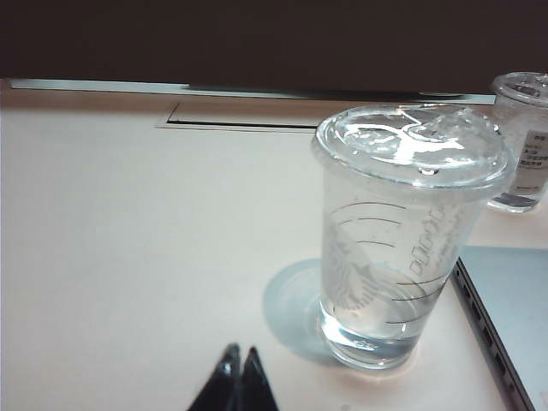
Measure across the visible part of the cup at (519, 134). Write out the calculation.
Real span ≈ 15.0 cm
Opposite edges: (517, 212), (522, 72)
Span in pixels = √((522 − 517)² + (212 − 72)²) = 140 px
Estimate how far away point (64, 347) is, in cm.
25.5
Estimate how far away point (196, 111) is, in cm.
63.4
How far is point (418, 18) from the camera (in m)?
0.613
